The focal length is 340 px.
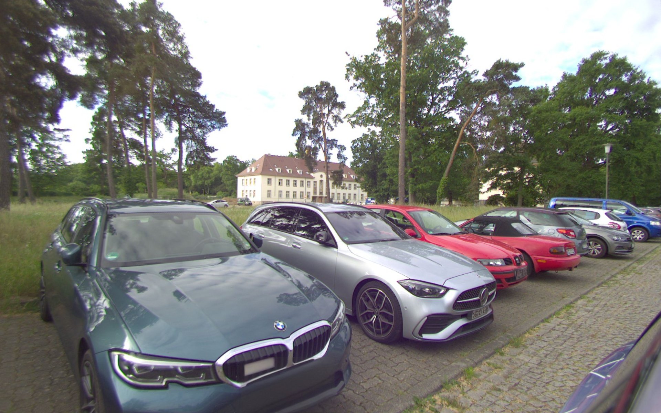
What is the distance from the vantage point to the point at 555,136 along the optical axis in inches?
1982

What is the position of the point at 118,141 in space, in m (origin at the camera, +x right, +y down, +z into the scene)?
(-28.87, -8.16, 47.61)

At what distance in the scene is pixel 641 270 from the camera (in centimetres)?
835

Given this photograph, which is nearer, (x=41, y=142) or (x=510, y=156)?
(x=510, y=156)

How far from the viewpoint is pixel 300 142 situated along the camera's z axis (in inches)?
2332

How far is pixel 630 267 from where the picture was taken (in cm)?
881

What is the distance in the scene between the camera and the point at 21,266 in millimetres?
4683

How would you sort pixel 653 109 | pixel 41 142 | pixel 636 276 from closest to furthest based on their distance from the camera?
pixel 636 276 → pixel 653 109 → pixel 41 142

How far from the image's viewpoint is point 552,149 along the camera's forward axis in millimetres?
61045

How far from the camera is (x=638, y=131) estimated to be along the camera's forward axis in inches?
2306

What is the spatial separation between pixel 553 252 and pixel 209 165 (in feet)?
148

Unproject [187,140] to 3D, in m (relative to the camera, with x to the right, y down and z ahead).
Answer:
(-19.11, -8.30, 47.25)

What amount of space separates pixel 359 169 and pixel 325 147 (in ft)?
55.6

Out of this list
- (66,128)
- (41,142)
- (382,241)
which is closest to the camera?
(382,241)

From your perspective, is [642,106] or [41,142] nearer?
[642,106]

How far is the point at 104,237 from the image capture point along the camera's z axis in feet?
10.4

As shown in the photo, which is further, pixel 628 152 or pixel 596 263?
pixel 628 152

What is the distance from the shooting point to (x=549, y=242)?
679 centimetres

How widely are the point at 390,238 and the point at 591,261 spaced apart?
26.5 ft

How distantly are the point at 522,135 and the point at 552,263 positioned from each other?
191 feet

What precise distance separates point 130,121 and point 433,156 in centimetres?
4247

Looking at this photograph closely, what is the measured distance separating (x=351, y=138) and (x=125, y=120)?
4789 centimetres

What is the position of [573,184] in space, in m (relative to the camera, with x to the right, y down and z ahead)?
(41.70, -2.95, 57.61)
